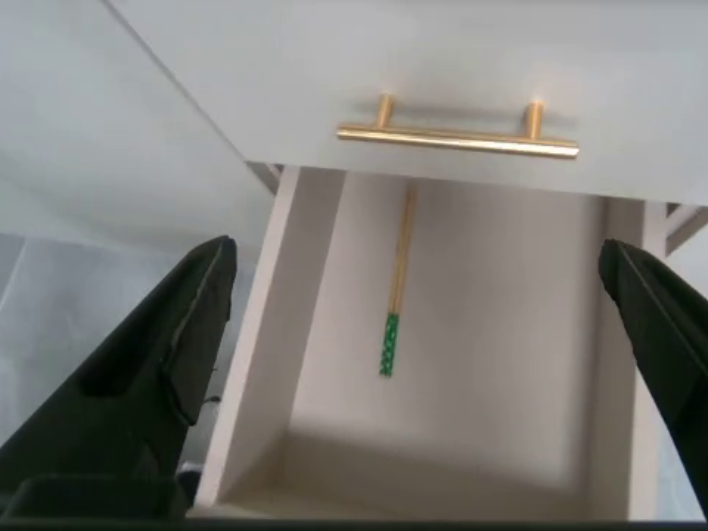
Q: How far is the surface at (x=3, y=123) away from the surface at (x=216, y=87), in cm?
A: ~26 cm.
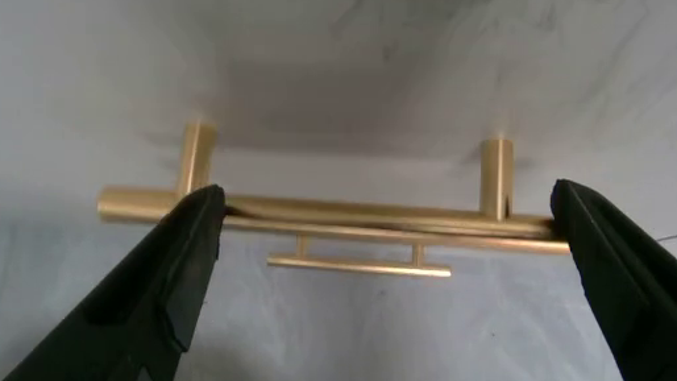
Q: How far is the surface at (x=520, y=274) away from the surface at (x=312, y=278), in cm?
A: ~25 cm.
